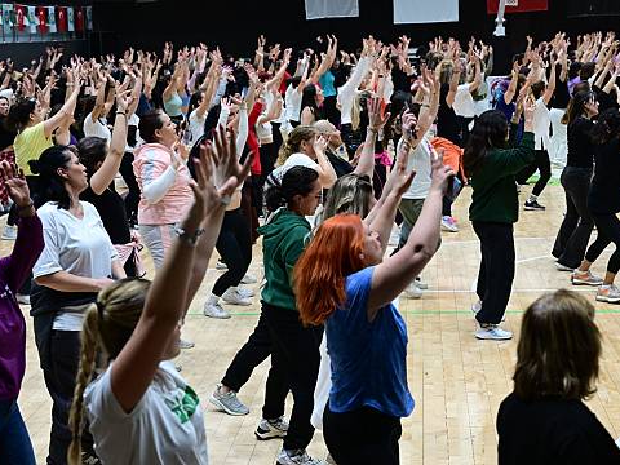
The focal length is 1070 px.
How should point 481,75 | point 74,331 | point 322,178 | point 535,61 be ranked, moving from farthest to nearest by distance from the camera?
point 481,75 > point 535,61 > point 322,178 > point 74,331

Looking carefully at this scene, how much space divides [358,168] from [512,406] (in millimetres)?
2698

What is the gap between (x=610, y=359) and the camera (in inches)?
277

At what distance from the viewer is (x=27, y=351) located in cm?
757

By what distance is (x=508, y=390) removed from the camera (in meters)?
6.46

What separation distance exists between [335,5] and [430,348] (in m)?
18.9

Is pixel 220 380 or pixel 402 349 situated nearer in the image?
pixel 402 349

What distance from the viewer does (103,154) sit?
5841mm

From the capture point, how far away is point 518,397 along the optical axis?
9.69 feet

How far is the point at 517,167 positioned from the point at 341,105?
22.0 feet

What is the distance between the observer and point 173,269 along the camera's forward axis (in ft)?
8.26

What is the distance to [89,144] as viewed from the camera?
5.82 meters

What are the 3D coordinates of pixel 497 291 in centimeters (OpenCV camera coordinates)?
(132, 41, 751)

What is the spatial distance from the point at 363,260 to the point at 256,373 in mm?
3399

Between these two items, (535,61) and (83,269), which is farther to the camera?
(535,61)

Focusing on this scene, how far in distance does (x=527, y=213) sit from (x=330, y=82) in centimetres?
626

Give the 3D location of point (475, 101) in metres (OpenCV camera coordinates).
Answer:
(2.43, -1.92, 15.65)

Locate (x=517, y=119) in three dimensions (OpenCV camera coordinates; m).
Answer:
(2.36, -1.29, 12.18)

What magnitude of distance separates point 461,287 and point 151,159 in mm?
3489

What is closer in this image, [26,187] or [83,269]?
[26,187]

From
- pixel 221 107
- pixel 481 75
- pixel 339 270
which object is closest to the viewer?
pixel 339 270

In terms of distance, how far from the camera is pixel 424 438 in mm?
5767

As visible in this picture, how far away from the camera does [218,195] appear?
2.69m
